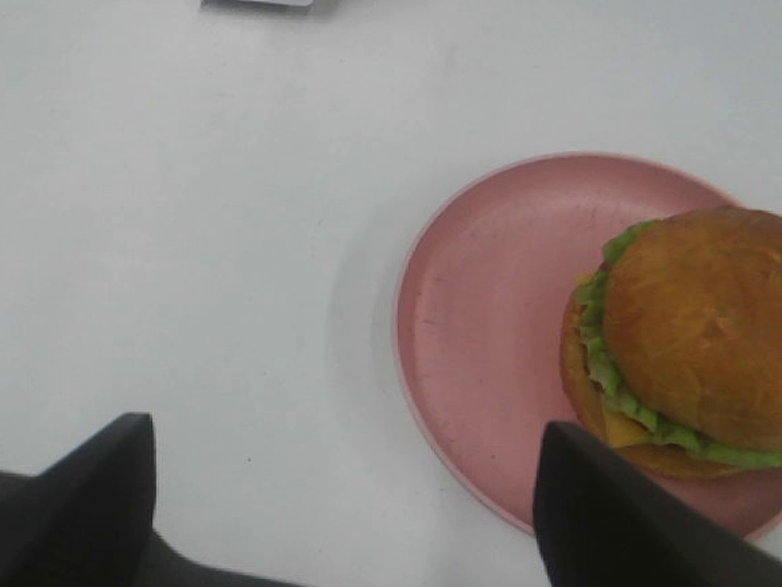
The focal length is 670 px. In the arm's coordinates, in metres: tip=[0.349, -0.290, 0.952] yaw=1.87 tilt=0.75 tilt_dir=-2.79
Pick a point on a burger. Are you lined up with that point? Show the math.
Burger: at (688, 342)
Where the gripper would land if it went straight down: (358, 521)
Offset right in the picture ~ 0.113 m
Offset up in the picture ~ 0.053 m
Picture right, in the arm's axes = (cos(yaw), sin(yaw)) = (cos(1.87), sin(1.87)) = (-0.295, 0.956)
Picture up, in the arm's axes = (-sin(yaw), cos(yaw)) = (-0.956, -0.295)
Move = offset right * picture right + offset up * picture up = 0.113 * (-0.295, 0.956) + 0.053 * (-0.956, -0.295) = (-0.084, 0.092) m
New position = tip + move = (0.349, -0.290) + (-0.084, 0.092) = (0.265, -0.198) m
Distance to move = sqrt((-0.084)**2 + 0.092**2) = 0.125 m
Lined up (within 0.02 m)? 0.125 >= 0.02, so no
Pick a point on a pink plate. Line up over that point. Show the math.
Pink plate: at (486, 329)
Where the gripper would land if it went straight down: (358, 521)
Offset right in the picture ~ 0.063 m
Offset up in the picture ~ 0.087 m
Picture right, in the arm's axes = (cos(yaw), sin(yaw)) = (cos(1.87), sin(1.87)) = (-0.295, 0.956)
Picture up, in the arm's axes = (-sin(yaw), cos(yaw)) = (-0.956, -0.295)
Move = offset right * picture right + offset up * picture up = 0.063 * (-0.295, 0.956) + 0.087 * (-0.956, -0.295) = (-0.102, 0.035) m
New position = tip + move = (0.349, -0.290) + (-0.102, 0.035) = (0.247, -0.255) m
Distance to move = sqrt((-0.102)**2 + 0.035**2) = 0.108 m
Already lined up (within 0.02 m)? 0.108 >= 0.02, so no
